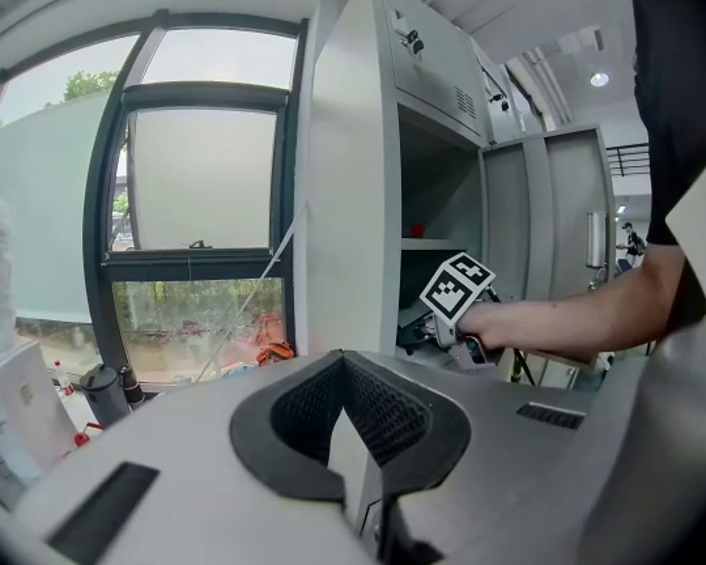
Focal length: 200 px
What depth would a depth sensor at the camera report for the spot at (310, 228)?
around 0.567 m
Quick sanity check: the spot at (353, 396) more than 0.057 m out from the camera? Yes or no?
yes
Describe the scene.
A wide-angle view shows an indoor space with large dark-framed windows on the left and a tall grey metal cabinet with an open door in the middle. A person's arm reaches in from the right, with the hand at a device carrying black-and-white markers. Black textured gripper fingers are in the foreground.
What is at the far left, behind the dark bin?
A large window with a dark frame
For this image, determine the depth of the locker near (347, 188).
around 0.341 m
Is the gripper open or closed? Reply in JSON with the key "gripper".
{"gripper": "open"}
